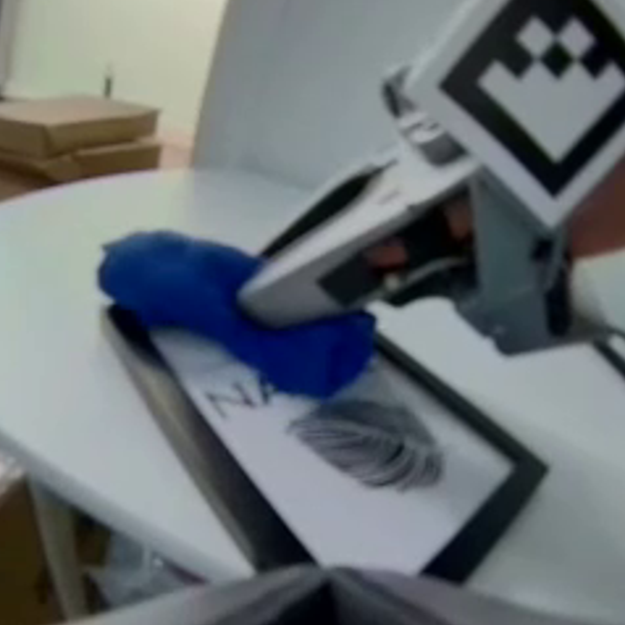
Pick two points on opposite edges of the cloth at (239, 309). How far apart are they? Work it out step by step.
Physical size ~ 14.6 cm
Edges: (106, 247), (365, 369)
Size in the image = sqrt((365 - 106)**2 + (369 - 247)**2) = 286 px
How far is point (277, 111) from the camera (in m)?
0.580
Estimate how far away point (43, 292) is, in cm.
21.0
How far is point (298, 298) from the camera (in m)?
0.171
